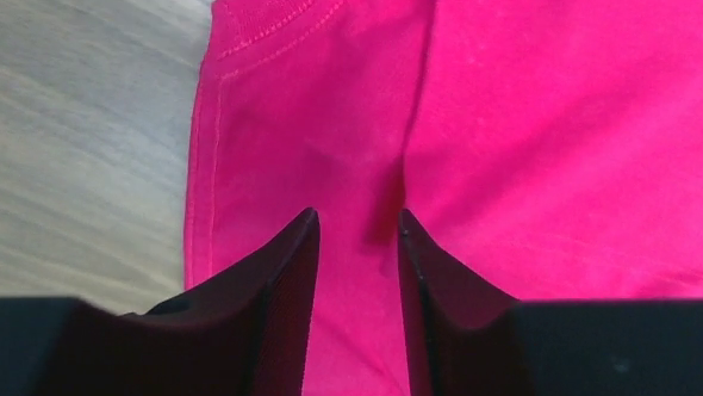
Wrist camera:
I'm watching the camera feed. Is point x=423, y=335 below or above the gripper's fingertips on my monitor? below
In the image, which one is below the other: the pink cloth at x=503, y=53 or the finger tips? the finger tips
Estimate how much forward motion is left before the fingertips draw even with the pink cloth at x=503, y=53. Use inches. 2.7
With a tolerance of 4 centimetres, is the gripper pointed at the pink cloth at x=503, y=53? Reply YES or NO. NO
